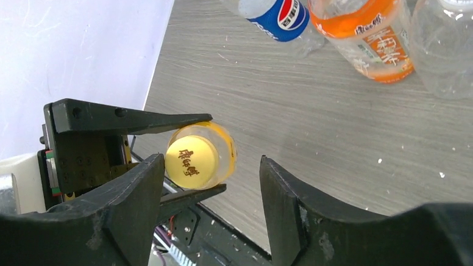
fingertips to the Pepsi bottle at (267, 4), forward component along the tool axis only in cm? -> 22.1
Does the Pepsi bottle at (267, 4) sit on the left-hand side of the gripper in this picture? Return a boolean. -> False
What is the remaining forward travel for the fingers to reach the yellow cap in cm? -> 1.1
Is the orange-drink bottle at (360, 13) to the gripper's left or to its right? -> right
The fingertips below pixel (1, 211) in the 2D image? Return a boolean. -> False
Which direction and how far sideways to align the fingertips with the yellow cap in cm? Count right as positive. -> -1.1
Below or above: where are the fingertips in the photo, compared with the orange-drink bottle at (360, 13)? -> Below
